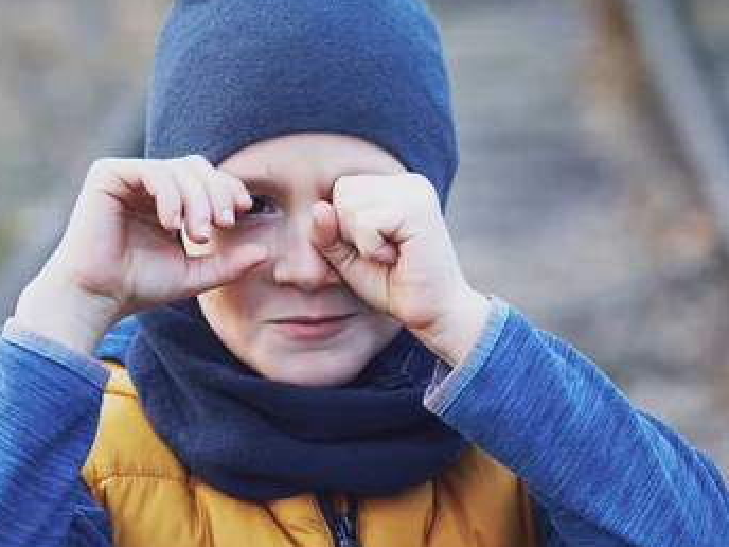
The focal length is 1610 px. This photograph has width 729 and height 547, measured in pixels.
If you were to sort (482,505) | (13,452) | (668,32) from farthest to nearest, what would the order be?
1. (668,32)
2. (482,505)
3. (13,452)

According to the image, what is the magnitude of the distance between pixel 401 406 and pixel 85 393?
1.32 ft

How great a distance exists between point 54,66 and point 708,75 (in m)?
3.29

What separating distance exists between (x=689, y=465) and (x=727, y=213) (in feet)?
13.8

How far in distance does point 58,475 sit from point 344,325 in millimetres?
412

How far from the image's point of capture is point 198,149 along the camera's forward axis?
197cm

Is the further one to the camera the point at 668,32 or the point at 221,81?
the point at 668,32

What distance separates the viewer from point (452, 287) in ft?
5.92

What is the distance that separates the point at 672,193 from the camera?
22.1 feet

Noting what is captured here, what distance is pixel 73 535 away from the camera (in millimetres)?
1834

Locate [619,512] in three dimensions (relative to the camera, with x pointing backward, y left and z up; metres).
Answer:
(-1.80, -0.29, -0.27)

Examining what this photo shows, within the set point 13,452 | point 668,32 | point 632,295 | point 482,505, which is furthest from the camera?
point 668,32

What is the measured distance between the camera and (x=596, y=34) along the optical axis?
8498 mm

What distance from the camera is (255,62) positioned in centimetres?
196

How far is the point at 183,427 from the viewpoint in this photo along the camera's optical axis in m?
1.96

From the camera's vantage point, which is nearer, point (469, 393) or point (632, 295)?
point (469, 393)

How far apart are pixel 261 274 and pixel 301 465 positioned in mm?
232

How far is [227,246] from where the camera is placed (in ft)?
6.18

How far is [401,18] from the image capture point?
2086 millimetres

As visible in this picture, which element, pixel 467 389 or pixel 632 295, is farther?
pixel 632 295

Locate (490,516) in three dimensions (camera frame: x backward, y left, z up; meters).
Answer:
(-2.02, -0.16, -0.31)

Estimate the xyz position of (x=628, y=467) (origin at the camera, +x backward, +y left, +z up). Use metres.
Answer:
(-1.81, -0.30, -0.22)

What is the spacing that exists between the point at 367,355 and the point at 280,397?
0.46 feet
